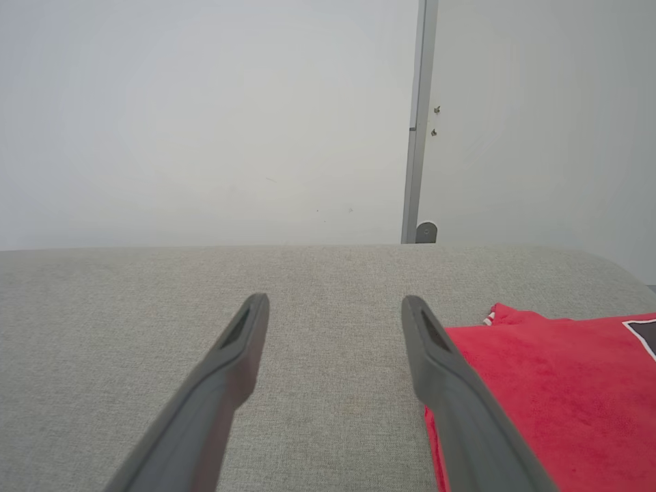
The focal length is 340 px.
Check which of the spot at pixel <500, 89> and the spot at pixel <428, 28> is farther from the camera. the spot at pixel <500, 89>
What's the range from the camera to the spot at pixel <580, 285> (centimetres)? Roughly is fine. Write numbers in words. thirty-five centimetres
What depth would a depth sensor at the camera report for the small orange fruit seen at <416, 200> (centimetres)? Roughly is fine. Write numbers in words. no small orange fruit visible
